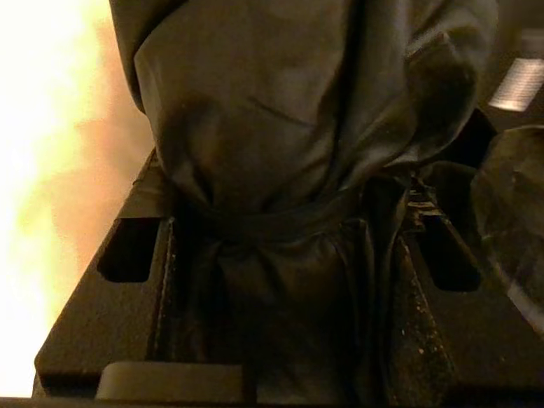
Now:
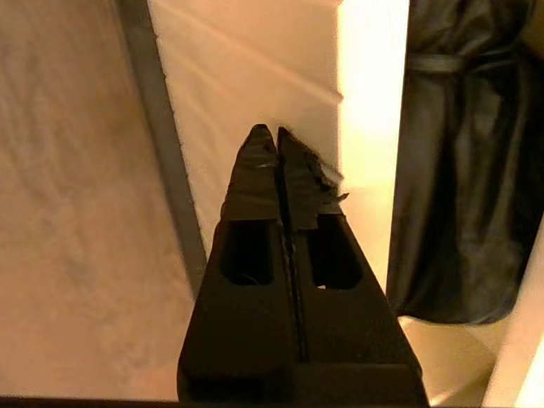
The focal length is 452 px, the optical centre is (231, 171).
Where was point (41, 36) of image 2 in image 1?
out of view
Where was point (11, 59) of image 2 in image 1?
out of view
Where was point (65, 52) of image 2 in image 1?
out of view
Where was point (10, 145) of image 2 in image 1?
out of view
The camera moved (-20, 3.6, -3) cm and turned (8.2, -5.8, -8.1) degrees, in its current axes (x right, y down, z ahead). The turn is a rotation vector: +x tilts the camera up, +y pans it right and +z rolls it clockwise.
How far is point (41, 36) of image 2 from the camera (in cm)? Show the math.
Match in image 1: out of view, so can't triangulate
Depth ≈ 45.3 cm
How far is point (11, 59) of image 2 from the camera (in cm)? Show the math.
Match in image 1: out of view, so can't triangulate
Depth ≈ 45.0 cm
